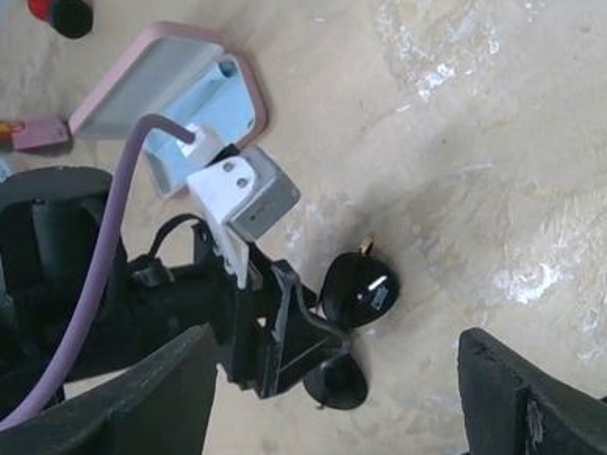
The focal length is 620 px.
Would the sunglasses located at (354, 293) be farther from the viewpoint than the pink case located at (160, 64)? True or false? false
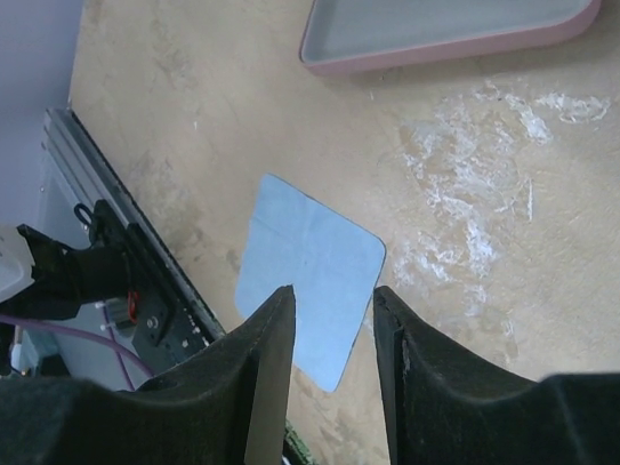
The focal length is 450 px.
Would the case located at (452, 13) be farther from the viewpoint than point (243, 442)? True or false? true
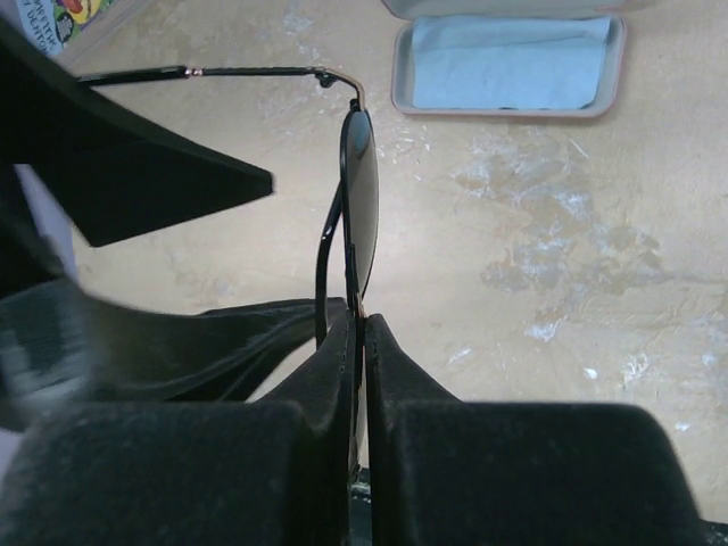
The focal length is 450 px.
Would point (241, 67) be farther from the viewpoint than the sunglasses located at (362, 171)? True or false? true
